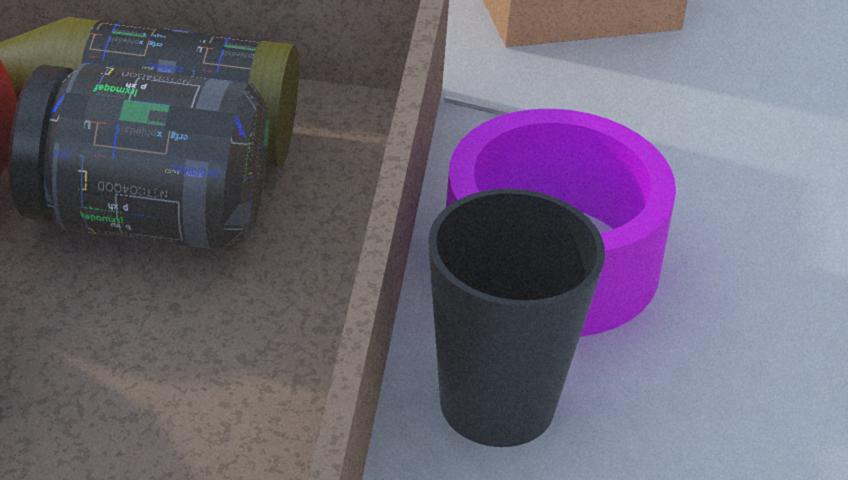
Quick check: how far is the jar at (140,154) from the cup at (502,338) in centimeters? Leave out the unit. 17.5
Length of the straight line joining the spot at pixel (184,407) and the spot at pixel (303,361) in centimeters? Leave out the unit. 5.4
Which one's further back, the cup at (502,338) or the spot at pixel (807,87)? spot at pixel (807,87)
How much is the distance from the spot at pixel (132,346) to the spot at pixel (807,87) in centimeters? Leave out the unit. 37.7
